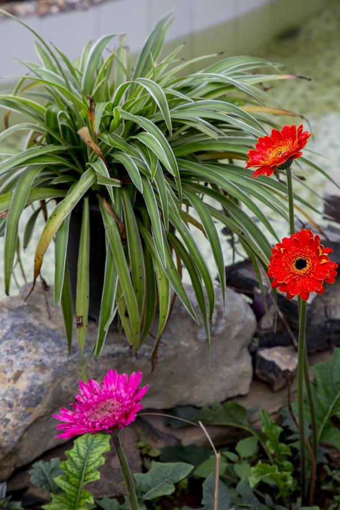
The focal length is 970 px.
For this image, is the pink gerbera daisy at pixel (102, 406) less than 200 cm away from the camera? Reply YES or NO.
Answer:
YES
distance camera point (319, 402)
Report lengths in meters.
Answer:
1.349 m
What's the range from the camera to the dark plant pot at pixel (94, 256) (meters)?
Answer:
1.397 m
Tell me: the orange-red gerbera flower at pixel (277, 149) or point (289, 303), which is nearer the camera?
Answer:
the orange-red gerbera flower at pixel (277, 149)
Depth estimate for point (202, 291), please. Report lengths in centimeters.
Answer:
130.0 cm
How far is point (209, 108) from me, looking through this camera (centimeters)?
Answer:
132.6 cm
